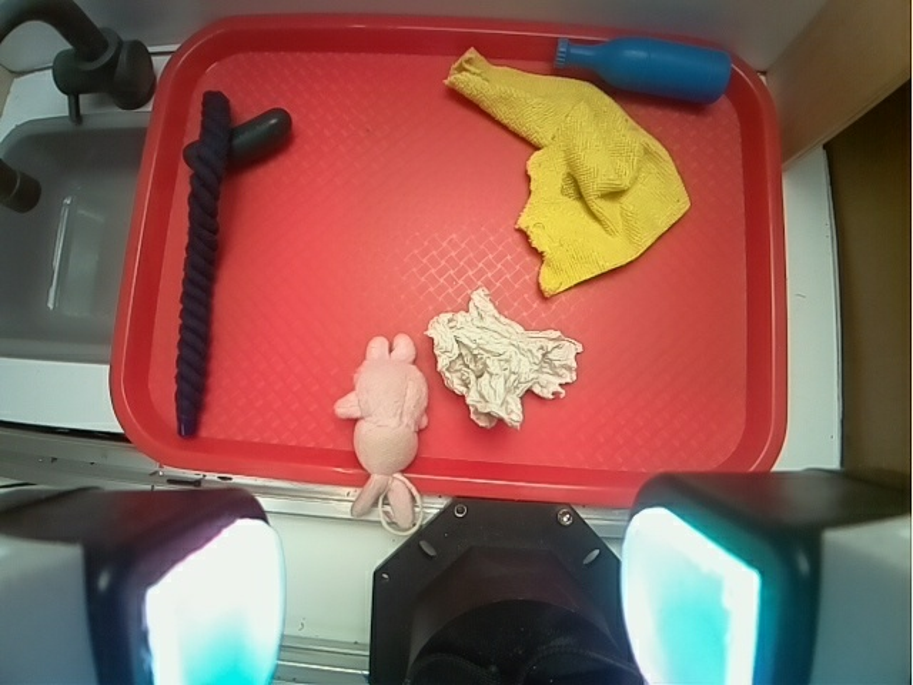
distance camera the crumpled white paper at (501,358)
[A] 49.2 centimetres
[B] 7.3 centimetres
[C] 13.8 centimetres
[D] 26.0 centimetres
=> D
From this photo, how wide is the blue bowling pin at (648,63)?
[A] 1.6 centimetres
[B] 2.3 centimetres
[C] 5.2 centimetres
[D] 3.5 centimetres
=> D
